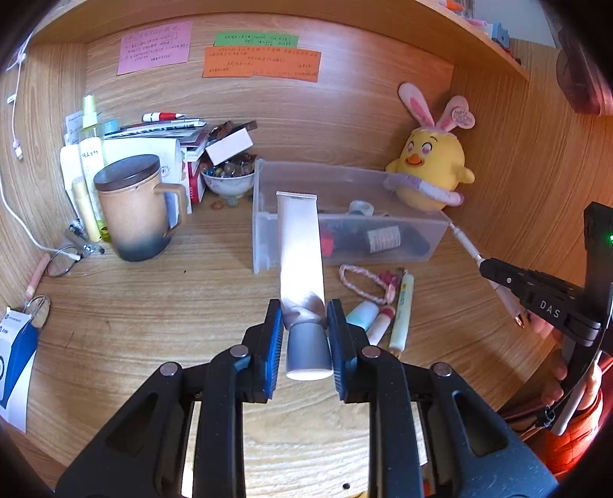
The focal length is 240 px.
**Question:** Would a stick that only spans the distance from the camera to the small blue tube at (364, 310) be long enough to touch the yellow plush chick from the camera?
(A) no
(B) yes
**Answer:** A

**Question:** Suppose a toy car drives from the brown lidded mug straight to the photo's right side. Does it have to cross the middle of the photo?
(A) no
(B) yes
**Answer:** B

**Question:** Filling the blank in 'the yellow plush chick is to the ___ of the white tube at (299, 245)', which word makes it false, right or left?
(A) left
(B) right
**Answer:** A

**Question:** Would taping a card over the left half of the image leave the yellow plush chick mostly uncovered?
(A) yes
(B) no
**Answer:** A

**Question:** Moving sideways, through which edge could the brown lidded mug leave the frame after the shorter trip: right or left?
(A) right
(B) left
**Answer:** B

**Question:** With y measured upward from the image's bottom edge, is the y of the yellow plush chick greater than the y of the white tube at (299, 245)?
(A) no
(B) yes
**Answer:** B

